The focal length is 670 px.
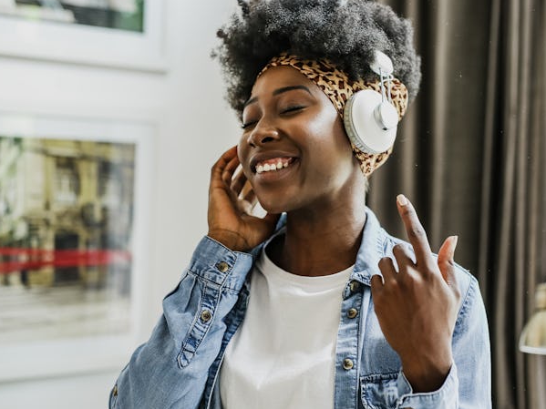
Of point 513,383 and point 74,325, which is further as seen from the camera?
point 74,325

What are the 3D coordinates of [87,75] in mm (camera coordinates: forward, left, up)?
(1649, 451, 315)

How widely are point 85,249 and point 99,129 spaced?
0.30 meters

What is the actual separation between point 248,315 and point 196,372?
0.41 ft

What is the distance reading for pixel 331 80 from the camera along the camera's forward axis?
3.33ft

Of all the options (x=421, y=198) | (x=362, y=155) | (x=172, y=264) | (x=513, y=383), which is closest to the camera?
(x=362, y=155)

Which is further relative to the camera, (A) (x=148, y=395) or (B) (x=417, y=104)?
(B) (x=417, y=104)

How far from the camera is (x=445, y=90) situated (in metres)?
1.42

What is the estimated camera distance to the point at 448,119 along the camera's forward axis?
1.41m

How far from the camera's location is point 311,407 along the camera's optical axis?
3.09ft

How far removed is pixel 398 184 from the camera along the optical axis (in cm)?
155

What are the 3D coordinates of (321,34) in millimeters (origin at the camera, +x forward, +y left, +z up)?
(1008, -72, 255)

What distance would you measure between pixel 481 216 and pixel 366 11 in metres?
0.51

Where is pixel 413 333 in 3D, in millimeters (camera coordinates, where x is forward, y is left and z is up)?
(829, -174, -161)

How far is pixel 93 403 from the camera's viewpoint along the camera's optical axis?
1672mm

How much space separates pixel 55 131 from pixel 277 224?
0.71m

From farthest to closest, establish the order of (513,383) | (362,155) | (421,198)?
(421,198) > (513,383) > (362,155)

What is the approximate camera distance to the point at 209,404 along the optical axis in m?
1.03

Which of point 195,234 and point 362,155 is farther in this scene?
point 195,234

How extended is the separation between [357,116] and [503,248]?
1.54ft

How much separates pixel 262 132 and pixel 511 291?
61cm

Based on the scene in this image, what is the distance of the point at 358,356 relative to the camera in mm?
949

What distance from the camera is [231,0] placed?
1852 mm
